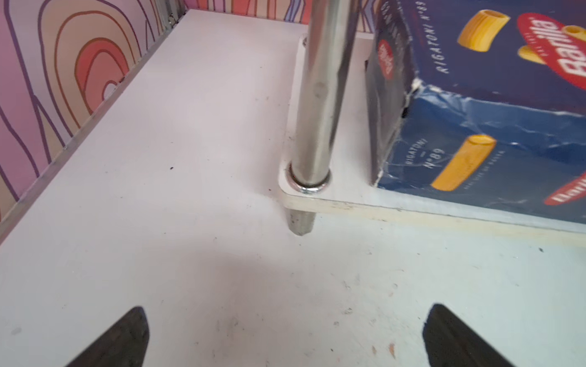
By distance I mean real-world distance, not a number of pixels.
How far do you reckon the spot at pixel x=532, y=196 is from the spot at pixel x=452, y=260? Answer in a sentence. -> It comes to 8.9cm.
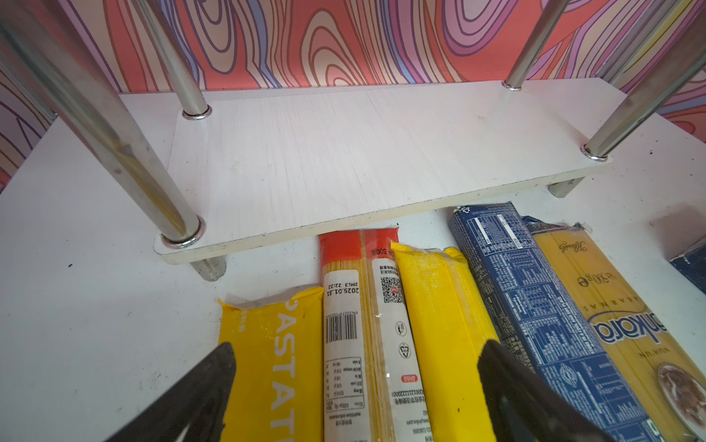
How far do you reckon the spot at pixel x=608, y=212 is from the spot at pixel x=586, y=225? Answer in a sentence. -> It comes to 9.1cm.
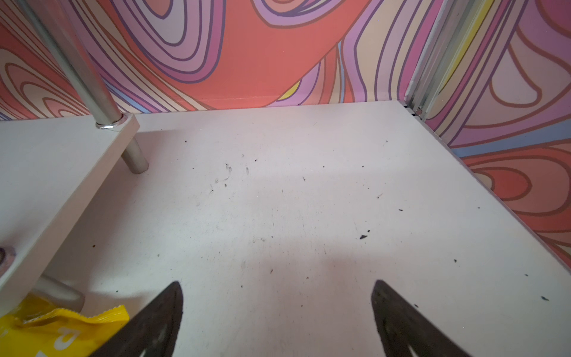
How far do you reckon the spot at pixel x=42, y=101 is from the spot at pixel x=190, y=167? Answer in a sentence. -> It comes to 39.7cm.
